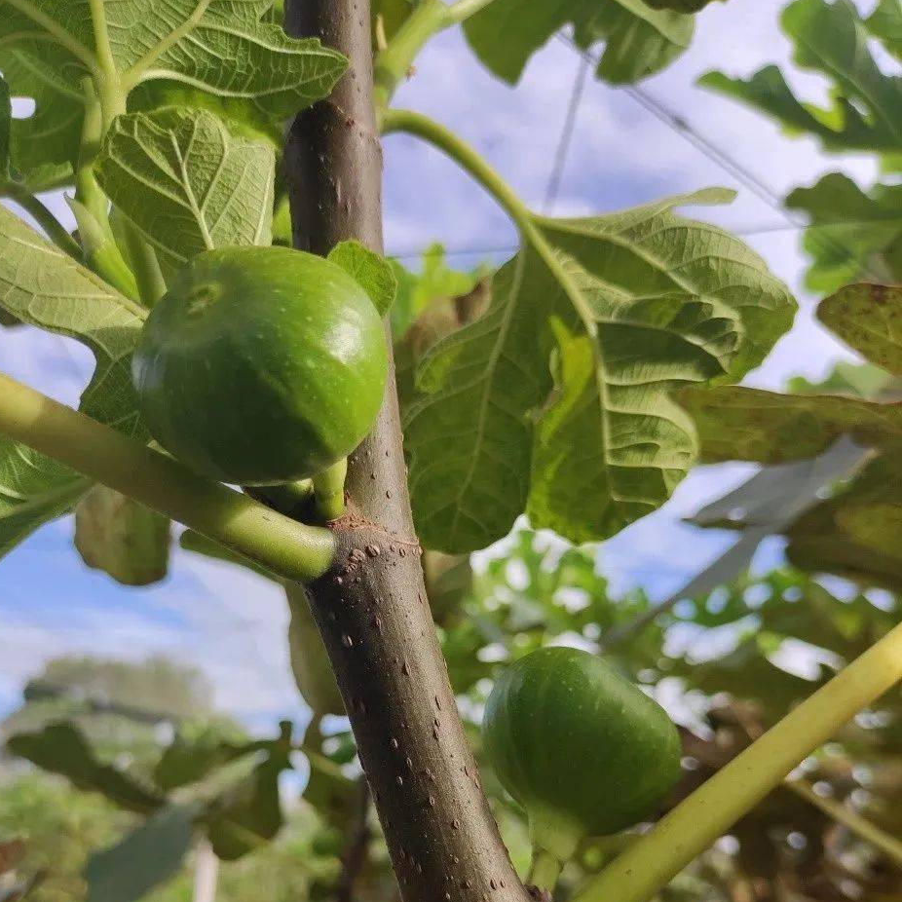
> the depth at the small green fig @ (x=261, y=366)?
24.4cm
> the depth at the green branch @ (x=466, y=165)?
36.9cm
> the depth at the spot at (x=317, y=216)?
29.4cm
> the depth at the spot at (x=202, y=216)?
27.9cm
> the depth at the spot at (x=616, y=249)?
37.2cm
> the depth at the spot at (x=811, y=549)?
42.9cm
